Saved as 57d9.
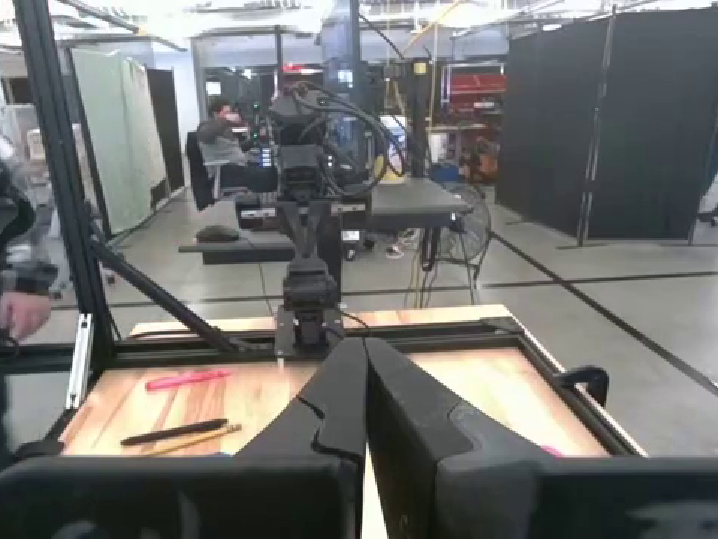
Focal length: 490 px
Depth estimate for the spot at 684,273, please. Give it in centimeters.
around 354 cm
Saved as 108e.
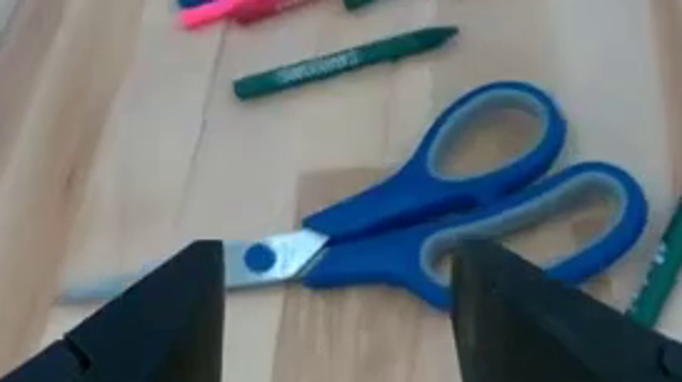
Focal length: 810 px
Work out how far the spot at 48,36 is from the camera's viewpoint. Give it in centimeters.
around 37 cm
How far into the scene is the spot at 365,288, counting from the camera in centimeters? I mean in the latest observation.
around 26 cm
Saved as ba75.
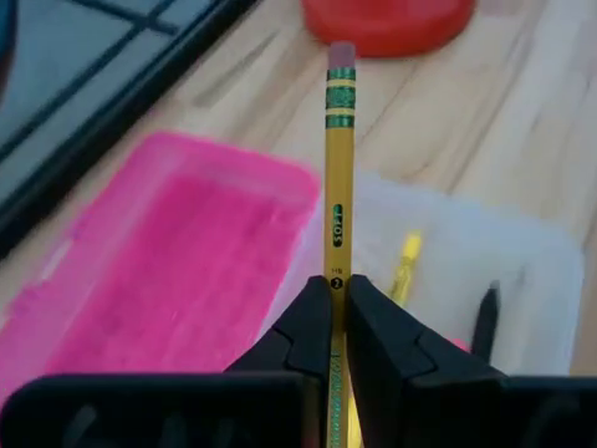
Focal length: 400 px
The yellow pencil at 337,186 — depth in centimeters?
around 10 cm
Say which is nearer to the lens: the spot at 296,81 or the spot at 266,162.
the spot at 266,162
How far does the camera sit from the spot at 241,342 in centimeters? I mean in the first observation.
around 85 cm
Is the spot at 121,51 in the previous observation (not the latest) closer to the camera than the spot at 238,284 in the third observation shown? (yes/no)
no
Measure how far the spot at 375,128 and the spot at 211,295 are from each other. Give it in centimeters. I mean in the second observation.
around 21 cm
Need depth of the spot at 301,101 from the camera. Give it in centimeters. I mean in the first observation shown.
around 65 cm
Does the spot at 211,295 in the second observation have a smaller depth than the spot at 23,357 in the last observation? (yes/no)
yes
